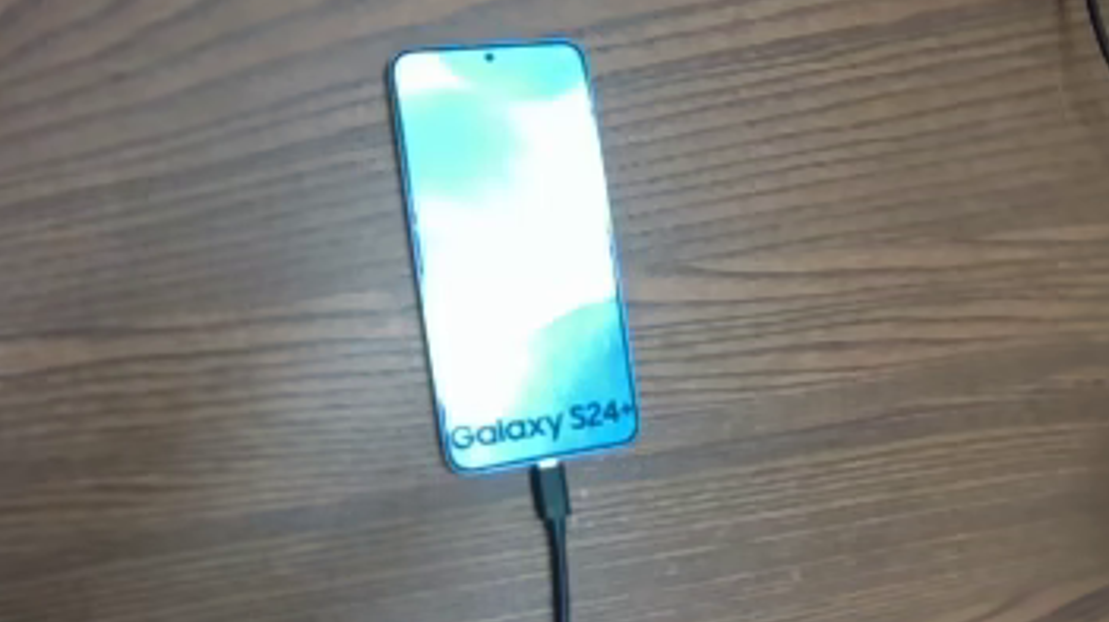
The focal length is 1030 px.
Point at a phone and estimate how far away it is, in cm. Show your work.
Pixel: (497, 108)
Endpoints: (484, 46), (544, 459)
Size in pixels = √((544 − 484)² + (459 − 46)²) = 417 px
Real size ≈ 15.6 cm
Distance from the camera = focal length × real size ÷ size in pixels = 1030 × 15.6 ÷ 417 = 38.5 cm
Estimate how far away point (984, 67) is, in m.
0.467
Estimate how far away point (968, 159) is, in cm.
46.2
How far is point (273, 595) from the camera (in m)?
0.361
